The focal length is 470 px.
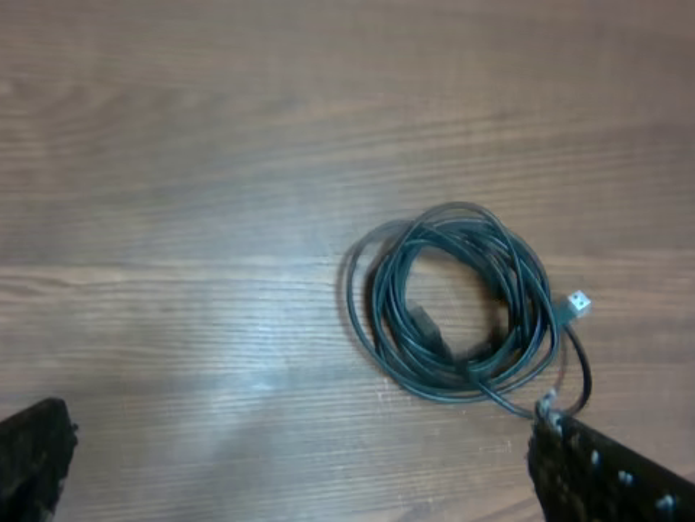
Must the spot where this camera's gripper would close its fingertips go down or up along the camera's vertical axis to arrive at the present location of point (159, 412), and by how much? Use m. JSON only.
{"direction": "down", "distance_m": 0.055}

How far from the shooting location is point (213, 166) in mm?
312

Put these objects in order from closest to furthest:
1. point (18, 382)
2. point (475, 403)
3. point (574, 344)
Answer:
point (18, 382), point (475, 403), point (574, 344)

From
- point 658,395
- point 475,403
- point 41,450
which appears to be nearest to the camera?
point 41,450

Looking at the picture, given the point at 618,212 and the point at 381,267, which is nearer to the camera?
the point at 381,267

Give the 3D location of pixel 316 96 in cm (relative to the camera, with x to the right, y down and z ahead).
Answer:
(-2.4, -12.2, 34.8)

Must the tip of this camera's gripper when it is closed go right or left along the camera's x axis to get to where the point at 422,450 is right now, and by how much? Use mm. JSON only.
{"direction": "right", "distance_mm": 57}

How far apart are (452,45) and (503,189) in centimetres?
12.8

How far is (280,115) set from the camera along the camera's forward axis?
13.20 inches

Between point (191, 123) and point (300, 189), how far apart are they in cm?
8.7

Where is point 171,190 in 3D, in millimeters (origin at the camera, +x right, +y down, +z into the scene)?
(-115, -46, 299)

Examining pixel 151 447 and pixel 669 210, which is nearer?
pixel 151 447

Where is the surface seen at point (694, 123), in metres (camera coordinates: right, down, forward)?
(0.320, -0.127, 0.461)

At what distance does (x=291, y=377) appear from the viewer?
11.65 inches

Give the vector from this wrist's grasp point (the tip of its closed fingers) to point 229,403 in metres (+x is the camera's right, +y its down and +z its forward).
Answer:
(-0.063, 0.053, 0.186)

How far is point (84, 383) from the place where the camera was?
0.258 metres

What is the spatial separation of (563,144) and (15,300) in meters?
0.420

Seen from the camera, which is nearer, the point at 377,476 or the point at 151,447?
the point at 151,447

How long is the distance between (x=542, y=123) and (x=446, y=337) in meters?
0.204

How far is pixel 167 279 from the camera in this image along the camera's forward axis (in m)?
0.285

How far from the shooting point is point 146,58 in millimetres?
314

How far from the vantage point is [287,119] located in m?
0.336

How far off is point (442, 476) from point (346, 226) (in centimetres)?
17.7

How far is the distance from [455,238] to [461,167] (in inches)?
2.82

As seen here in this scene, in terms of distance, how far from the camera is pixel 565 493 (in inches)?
3.41

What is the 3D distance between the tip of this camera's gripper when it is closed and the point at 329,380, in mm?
213

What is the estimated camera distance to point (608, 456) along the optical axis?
0.249ft
